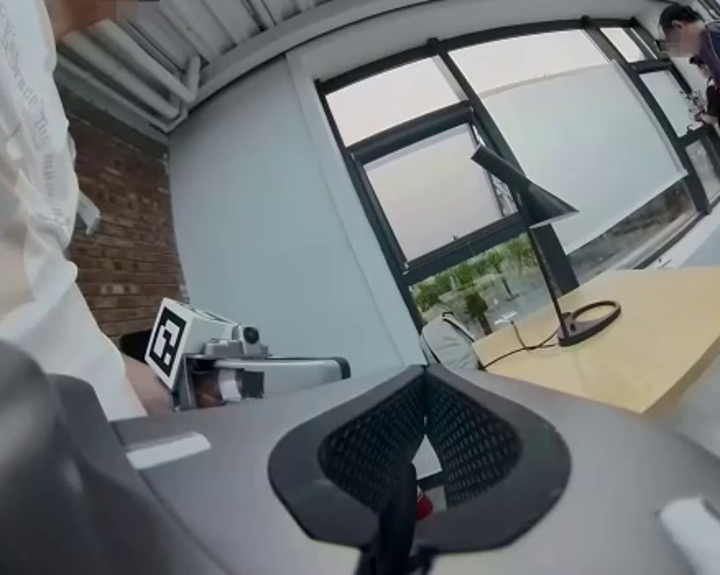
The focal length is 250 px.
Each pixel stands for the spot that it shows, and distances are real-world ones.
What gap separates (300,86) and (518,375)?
1.734m

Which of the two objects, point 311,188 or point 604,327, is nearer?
point 604,327

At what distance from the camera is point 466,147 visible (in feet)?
4.586

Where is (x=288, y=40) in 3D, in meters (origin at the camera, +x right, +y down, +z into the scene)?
(-0.564, -1.497, 1.128)

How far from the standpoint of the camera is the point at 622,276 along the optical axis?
0.532 metres

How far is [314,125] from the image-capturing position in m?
1.192

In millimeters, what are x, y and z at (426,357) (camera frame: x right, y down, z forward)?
(301, 337, 1140)

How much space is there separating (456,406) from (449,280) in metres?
1.478

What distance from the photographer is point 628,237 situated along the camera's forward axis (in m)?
1.079

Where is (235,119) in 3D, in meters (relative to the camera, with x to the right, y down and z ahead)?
(-0.835, -0.994, 1.320)

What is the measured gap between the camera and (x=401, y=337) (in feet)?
3.728

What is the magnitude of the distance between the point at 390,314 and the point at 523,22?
2.595m

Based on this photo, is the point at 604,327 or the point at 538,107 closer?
the point at 604,327

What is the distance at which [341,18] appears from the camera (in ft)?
3.442

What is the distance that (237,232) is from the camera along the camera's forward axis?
1.320m

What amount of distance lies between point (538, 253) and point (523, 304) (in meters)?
1.115

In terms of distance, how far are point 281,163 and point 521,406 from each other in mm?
1450

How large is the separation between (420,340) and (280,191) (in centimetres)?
104.1

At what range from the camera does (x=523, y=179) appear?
45.6 centimetres

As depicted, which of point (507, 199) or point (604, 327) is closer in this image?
point (604, 327)

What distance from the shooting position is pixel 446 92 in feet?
4.431
